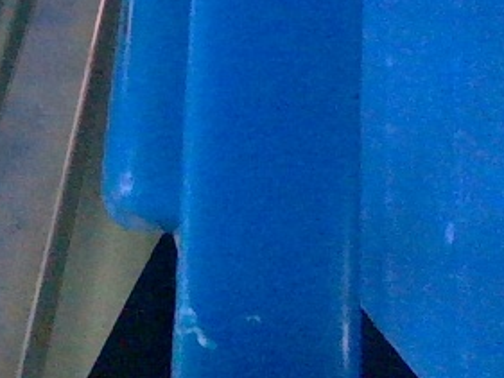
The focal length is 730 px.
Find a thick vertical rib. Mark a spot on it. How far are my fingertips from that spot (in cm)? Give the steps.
Where the fingertips would meet: at (220, 254), depth ≈ 10.0 cm
Thick vertical rib: at (268, 95), depth ≈ 6.3 cm
Forward = object depth - fingertip depth = 6.3 - 10.0 = -3.7 cm
Right of the fingertips ≈ 0.1 cm
Down from the fingertips ≈ -2.2 cm
Total distance = sqrt(forward^2 + right^2 + down^2) = sqrt((-3.7)^2 + 0.1^2 + (-2.2)^2) = 4.3 cm
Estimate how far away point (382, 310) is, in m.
0.207
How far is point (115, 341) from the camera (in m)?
0.075
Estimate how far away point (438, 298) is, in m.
0.208
